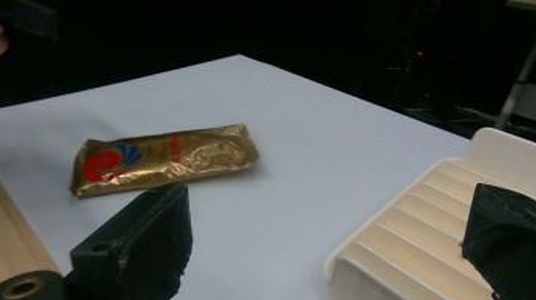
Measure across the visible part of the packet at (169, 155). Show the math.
True size ≈ 19.1 cm
Opposite edges: (73, 170), (251, 144)
Size in pixels = sqrt((251 - 73)^2 + (170 - 144)^2) = 180 px
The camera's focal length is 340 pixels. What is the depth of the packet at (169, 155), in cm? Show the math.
Depth = focal length * true size / size in pixels = 340 * 19.1 / 180 = 36.1 cm
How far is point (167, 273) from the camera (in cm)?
7.8
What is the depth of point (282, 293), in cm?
26.7
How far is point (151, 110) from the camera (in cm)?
51.4
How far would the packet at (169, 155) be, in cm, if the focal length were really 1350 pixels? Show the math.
Depth = focal length * true size / size in pixels = 1350 * 19.1 / 180 = 143.3 cm
